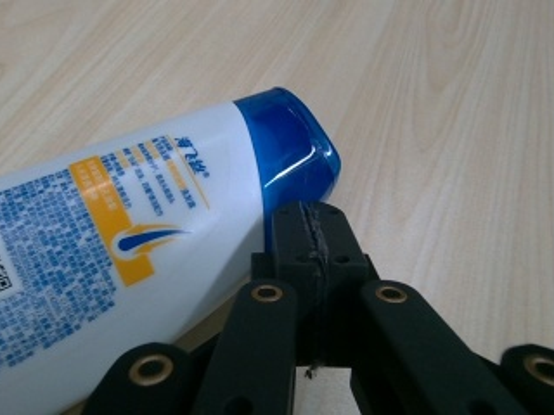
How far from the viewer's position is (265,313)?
0.213ft

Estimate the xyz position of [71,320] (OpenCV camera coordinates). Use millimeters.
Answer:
(-46, 26, 83)

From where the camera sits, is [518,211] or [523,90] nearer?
[518,211]

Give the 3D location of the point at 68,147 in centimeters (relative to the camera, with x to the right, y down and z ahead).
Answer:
(-7.6, -2.2, 13.5)

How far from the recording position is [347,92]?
0.580 ft

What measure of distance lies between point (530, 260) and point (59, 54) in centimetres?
21.2

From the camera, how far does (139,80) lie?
0.510ft

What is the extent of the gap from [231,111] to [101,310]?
0.215 ft

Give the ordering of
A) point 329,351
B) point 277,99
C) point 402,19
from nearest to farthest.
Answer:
point 329,351 < point 277,99 < point 402,19

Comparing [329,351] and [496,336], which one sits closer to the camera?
[329,351]

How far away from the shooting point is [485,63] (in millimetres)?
210

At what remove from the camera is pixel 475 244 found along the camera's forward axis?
15.3 centimetres

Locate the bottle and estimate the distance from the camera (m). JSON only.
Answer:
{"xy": [77, 277], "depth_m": 0.085}

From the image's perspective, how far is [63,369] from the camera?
0.272 ft

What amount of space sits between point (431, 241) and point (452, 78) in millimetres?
99

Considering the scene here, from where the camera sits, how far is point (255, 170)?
107mm

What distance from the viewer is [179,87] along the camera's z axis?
15.8 centimetres

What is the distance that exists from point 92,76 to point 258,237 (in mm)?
111
